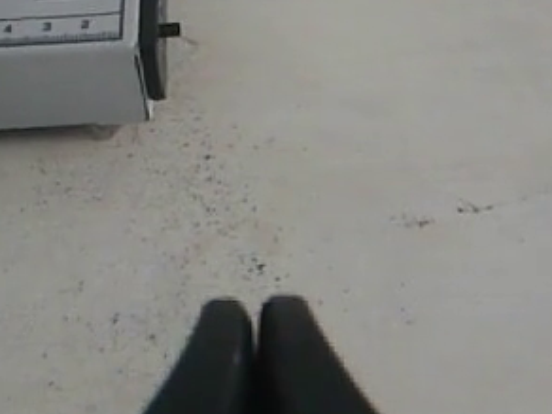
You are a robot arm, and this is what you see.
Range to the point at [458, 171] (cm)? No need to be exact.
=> About 26 cm from the camera.
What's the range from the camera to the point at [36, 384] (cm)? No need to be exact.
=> Depth: 23 cm.
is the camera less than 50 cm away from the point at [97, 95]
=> yes
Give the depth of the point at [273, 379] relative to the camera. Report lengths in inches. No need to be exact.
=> The camera is 4 in from the point at [273, 379].
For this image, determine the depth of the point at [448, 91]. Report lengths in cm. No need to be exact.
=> I'd say 27 cm.
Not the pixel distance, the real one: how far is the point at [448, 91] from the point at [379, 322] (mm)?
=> I'd say 78 mm.
